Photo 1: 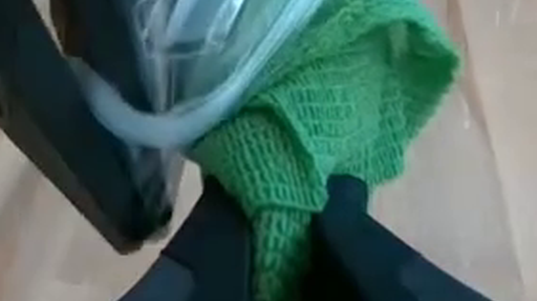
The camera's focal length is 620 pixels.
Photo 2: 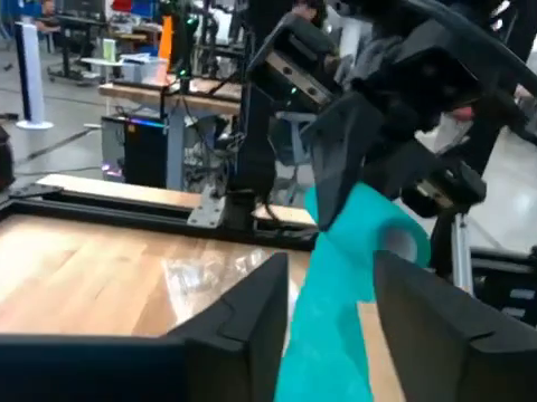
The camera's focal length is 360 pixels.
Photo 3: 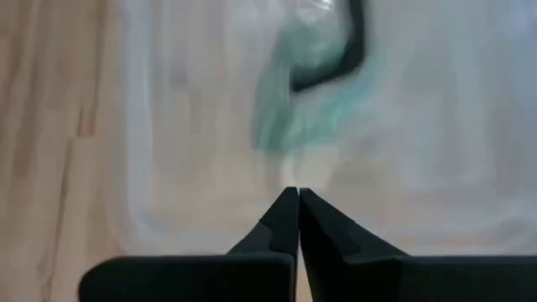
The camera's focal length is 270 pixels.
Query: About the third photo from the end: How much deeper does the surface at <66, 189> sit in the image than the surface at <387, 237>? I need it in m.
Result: 0.021 meters
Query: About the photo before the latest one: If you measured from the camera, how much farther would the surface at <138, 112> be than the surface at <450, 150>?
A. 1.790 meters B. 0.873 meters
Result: A
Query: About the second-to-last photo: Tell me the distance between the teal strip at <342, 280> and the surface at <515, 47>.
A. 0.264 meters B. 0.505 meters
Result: B
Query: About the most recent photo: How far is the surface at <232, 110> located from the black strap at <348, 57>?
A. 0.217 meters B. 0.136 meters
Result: B
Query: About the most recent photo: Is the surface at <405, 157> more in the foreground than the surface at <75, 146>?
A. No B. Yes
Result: B
